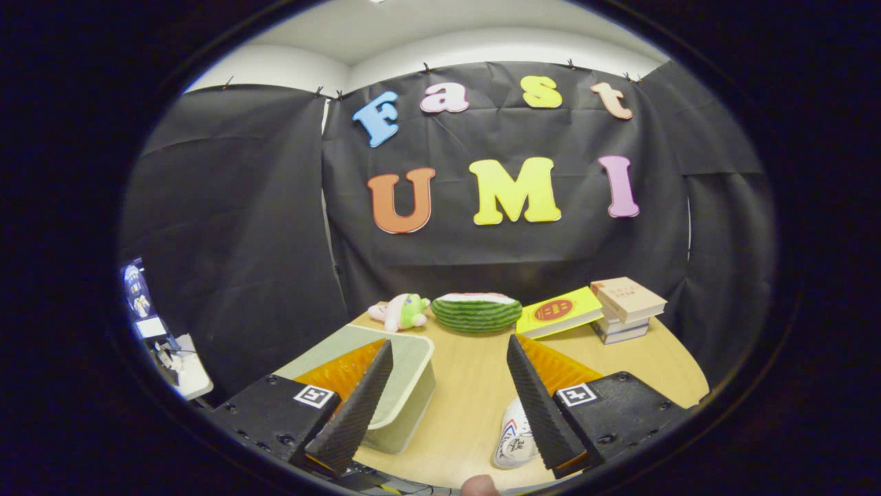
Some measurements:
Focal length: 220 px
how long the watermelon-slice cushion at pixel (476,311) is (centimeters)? The span of the watermelon-slice cushion at pixel (476,311) along its longest direction is 28.0 centimeters.
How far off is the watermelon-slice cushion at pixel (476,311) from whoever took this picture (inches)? The distance from the camera to the watermelon-slice cushion at pixel (476,311) is 24.5 inches.
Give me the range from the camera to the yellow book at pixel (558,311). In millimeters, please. The z-distance from the camera to the yellow book at pixel (558,311) is 590 millimeters.
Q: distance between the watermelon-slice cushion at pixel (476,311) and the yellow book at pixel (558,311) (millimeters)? The direct distance between the watermelon-slice cushion at pixel (476,311) and the yellow book at pixel (558,311) works out to 255 millimeters.
